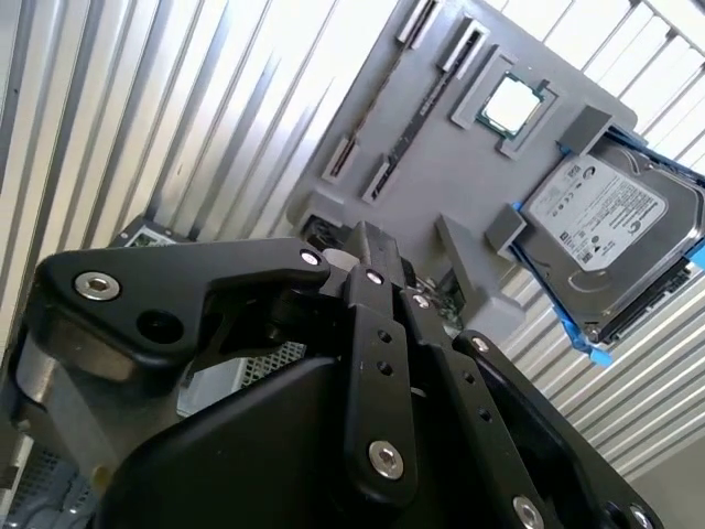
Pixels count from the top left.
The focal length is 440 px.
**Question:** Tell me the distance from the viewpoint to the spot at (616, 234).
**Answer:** 0.268 metres.

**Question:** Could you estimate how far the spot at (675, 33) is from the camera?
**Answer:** 0.312 metres.

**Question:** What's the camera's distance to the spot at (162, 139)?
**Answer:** 0.347 metres.

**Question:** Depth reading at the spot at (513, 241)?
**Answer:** 0.357 metres.

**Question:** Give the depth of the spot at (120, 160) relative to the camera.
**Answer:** 0.355 metres.

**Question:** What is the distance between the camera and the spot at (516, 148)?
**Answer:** 0.337 metres.

